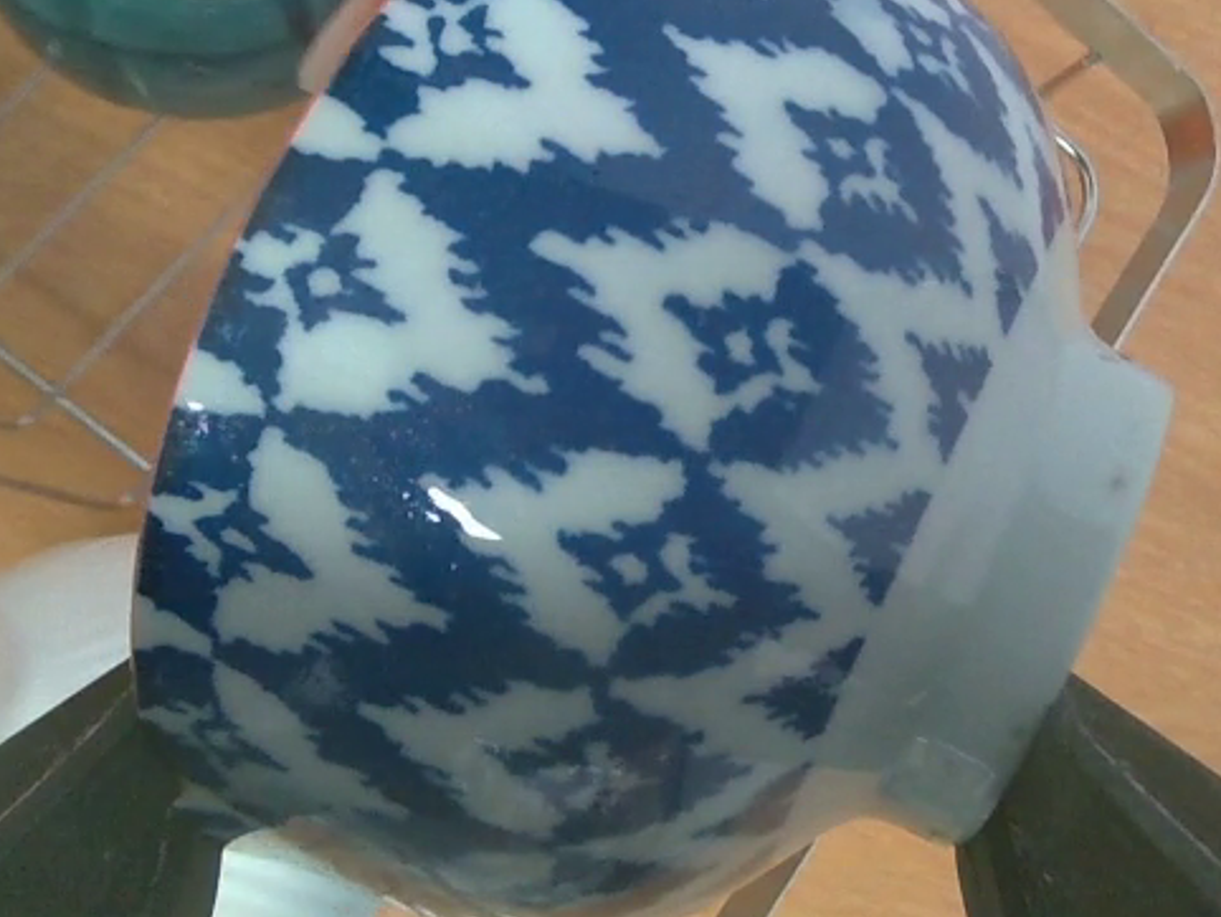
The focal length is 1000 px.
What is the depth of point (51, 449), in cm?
26.5
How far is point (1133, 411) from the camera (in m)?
0.08
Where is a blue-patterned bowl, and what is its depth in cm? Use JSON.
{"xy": [657, 464], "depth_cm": 6.0}
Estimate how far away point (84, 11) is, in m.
0.22
